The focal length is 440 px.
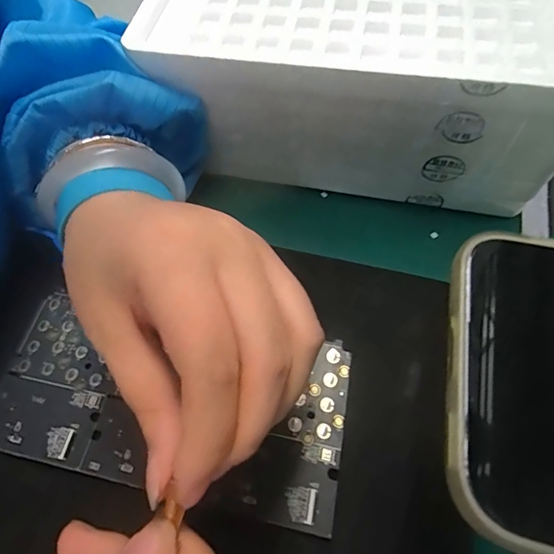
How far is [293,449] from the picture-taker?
20.4 centimetres

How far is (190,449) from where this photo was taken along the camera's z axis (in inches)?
5.04

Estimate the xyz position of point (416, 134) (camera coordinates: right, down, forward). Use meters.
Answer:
(0.068, -0.070, 0.206)

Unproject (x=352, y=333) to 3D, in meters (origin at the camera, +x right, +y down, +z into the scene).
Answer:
(0.038, 0.027, 0.227)

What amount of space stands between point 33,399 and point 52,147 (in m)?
0.12

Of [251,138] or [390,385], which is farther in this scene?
[251,138]

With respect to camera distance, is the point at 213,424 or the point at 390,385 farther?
the point at 390,385

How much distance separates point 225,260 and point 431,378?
129 millimetres

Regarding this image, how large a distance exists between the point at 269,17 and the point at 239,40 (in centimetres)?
2.7

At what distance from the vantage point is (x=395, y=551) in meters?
0.20

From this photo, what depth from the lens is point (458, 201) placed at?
0.818ft

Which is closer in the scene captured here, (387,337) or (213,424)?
(213,424)

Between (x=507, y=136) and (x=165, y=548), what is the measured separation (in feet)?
0.68

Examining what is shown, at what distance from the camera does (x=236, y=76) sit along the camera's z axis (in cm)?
19.6

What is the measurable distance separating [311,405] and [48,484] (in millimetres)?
130

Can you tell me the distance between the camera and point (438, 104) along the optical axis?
185mm

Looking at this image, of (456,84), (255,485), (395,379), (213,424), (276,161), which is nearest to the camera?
(213,424)

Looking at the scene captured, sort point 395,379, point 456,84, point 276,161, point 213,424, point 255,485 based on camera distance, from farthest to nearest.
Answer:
point 276,161 > point 395,379 > point 255,485 > point 456,84 > point 213,424

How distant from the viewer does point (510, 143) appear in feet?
0.66

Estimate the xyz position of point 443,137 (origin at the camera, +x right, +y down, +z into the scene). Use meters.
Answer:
(0.081, -0.068, 0.206)

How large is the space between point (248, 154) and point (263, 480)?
168mm

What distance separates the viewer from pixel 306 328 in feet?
0.47

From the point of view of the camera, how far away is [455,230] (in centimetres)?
25.7
